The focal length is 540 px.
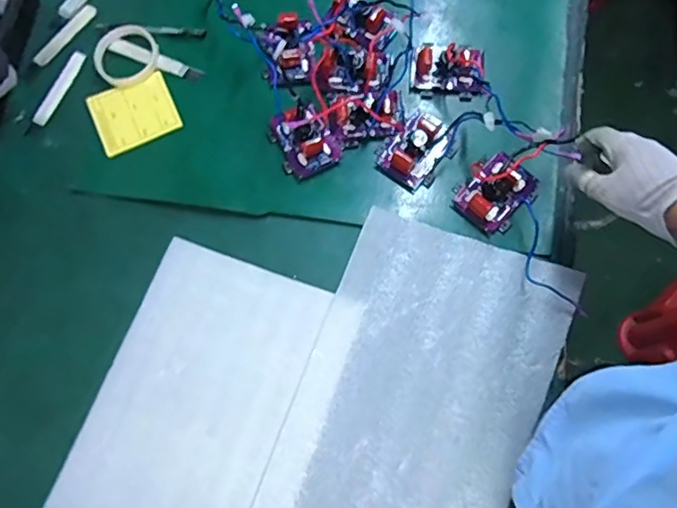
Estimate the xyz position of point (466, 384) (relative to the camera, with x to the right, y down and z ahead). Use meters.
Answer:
(0.147, 0.150, 0.623)

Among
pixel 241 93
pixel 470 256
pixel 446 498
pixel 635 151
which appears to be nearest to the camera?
pixel 635 151

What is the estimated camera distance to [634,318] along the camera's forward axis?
53.77 inches

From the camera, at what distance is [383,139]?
72.1 centimetres

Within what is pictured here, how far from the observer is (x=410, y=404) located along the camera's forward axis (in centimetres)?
61.6

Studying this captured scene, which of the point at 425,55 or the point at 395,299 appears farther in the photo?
the point at 425,55

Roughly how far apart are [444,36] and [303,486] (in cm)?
61.8

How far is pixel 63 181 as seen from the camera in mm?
720

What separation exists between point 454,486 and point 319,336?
0.220 meters

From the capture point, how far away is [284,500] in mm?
591

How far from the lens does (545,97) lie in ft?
2.425

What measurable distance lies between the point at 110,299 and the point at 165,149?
21.0 cm

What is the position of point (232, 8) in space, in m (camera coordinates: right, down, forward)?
(-0.139, -0.324, 0.714)

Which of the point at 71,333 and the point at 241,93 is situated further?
the point at 241,93

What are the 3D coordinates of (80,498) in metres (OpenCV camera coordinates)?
(-0.285, 0.271, 0.600)

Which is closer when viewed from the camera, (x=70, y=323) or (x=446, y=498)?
(x=446, y=498)

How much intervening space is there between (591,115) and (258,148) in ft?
4.283

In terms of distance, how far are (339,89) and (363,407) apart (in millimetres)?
421

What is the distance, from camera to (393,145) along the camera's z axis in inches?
27.96

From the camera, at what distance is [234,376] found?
2.077 ft

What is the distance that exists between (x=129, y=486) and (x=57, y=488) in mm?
82

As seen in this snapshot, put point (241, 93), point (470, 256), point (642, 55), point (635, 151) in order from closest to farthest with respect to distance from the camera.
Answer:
point (635, 151)
point (470, 256)
point (241, 93)
point (642, 55)

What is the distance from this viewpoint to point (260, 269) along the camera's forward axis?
672 mm
